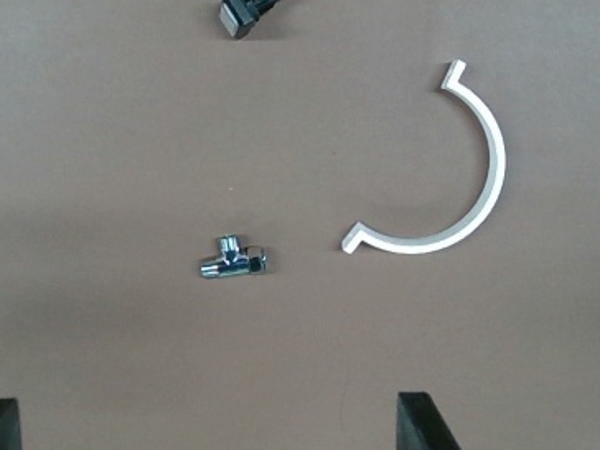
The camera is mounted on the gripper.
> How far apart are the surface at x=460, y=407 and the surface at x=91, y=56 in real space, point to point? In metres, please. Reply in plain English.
The straight-line distance between the surface at x=460, y=407 and the surface at x=91, y=56 is 0.476 metres.
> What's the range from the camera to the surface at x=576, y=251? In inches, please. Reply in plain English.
In camera coordinates, the surface at x=576, y=251 has a depth of 23.7 inches.
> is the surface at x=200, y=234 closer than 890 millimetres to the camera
Yes.
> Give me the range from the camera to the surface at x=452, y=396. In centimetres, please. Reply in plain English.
The camera sees the surface at x=452, y=396 at a depth of 62.7 centimetres.
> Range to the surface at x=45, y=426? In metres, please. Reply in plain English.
The surface at x=45, y=426 has a depth from the camera of 0.633 metres.
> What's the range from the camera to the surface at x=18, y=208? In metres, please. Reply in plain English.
The estimated depth of the surface at x=18, y=208 from the camera is 0.592 metres.
